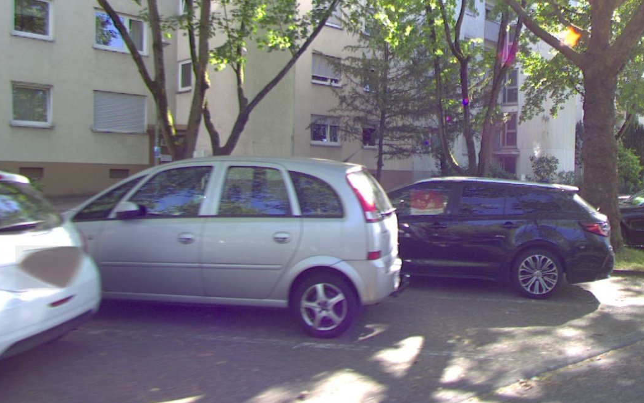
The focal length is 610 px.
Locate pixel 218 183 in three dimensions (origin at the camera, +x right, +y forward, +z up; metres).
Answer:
(-0.96, 5.92, 0.17)

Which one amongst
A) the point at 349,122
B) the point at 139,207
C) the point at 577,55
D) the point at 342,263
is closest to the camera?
the point at 342,263

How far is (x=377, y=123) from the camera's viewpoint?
1242 inches

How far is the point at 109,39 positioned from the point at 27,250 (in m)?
23.6

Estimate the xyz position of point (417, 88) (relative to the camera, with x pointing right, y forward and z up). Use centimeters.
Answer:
(423, 2645, 475)

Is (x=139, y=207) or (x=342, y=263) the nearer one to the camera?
(x=342, y=263)

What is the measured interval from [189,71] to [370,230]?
19.9 metres

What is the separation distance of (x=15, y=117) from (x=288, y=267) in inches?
711

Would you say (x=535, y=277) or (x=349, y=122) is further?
(x=349, y=122)

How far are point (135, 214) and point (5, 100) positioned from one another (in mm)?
16295

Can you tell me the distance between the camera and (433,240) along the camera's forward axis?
25.4 ft

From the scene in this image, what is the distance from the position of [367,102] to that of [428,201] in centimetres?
2321

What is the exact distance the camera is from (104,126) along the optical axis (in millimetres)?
22266

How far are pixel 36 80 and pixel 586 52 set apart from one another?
17.3 metres

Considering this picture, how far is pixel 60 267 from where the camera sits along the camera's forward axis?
457 centimetres

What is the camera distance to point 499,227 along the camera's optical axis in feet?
24.8

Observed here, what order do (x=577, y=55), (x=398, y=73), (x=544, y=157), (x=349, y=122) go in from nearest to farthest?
(x=577, y=55), (x=398, y=73), (x=349, y=122), (x=544, y=157)

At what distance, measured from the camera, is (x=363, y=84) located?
3047 centimetres

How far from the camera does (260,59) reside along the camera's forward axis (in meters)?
21.3

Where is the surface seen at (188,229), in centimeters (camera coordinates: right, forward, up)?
(-123, 585, -24)

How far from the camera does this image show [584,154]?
34.4 ft

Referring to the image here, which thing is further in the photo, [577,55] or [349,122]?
[349,122]

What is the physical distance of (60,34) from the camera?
2109 cm
